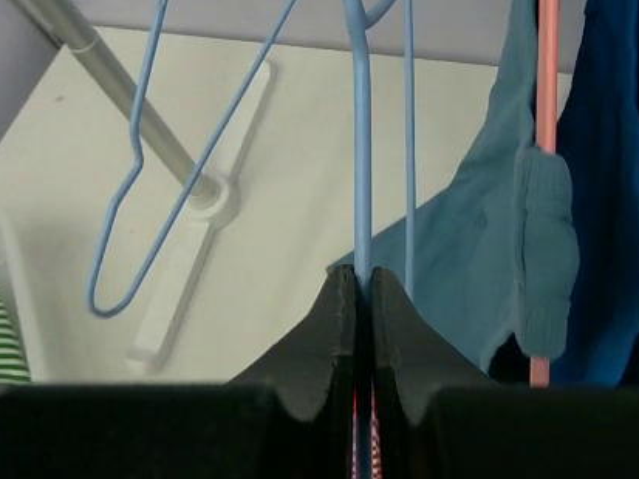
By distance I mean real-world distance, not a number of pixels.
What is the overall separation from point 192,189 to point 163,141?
83mm

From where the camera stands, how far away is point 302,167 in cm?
65.4

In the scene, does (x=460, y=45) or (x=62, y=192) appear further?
(x=62, y=192)

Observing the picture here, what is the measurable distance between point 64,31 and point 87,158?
33.9 centimetres

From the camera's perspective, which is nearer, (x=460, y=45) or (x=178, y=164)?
(x=178, y=164)

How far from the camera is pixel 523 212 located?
0.195 meters

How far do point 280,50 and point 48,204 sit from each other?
327mm

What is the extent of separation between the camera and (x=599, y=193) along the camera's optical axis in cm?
35.0

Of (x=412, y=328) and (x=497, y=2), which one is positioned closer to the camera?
(x=412, y=328)

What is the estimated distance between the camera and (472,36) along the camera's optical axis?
2.038 feet

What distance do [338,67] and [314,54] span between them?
38 mm

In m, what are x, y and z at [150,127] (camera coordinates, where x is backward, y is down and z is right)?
(-0.522, -0.096, -0.142)

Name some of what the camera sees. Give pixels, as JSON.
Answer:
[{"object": "blue hanger", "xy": [362, 135]}]

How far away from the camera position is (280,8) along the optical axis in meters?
0.686

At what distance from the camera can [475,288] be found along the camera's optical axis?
0.499m

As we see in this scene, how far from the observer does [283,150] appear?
26.38 inches

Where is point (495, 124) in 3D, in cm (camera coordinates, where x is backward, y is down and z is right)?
(-47.0, -9.2, 14.1)

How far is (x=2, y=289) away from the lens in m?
0.643
